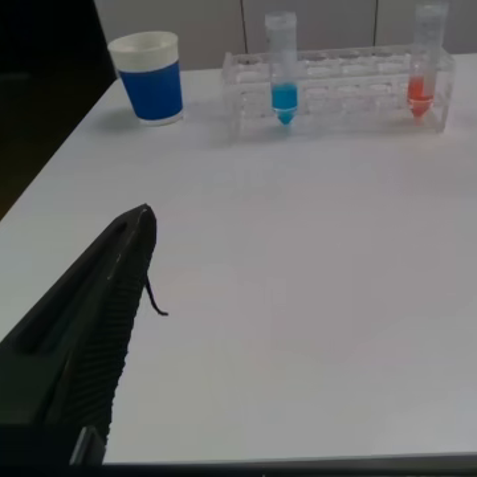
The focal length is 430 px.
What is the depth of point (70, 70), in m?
3.017
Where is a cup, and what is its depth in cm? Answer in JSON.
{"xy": [143, 52], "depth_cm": 45.4}
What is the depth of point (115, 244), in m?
0.095
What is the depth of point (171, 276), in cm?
32.1
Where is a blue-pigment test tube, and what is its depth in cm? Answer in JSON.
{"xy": [281, 21], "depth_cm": 41.4}
